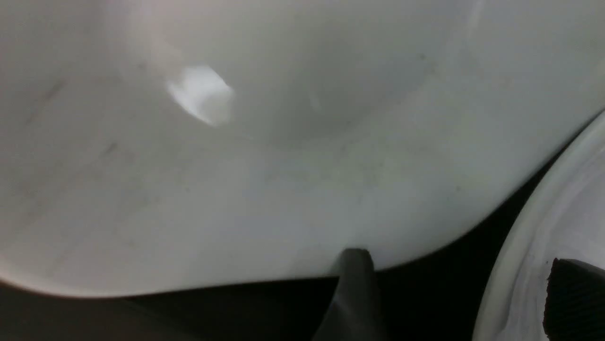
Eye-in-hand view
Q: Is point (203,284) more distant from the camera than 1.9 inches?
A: yep
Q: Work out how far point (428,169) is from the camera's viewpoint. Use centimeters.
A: 12 centimeters
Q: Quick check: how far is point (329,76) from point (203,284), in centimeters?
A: 7 centimeters
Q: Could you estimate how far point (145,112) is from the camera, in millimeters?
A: 116 millimeters
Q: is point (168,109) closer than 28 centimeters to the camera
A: yep
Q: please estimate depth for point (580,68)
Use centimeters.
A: 11 centimeters
